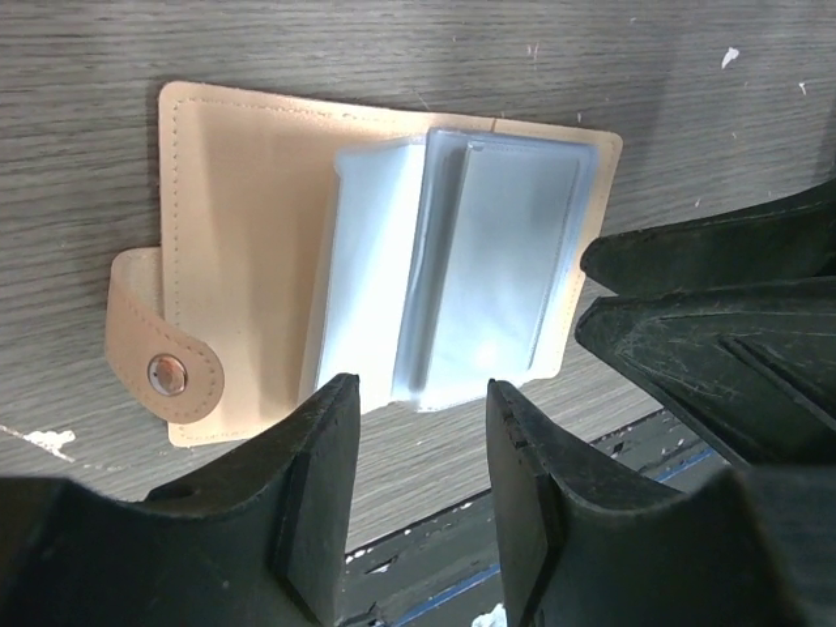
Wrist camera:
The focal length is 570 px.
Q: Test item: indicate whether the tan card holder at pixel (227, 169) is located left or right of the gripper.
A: left
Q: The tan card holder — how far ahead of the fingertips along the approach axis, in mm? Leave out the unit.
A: 42
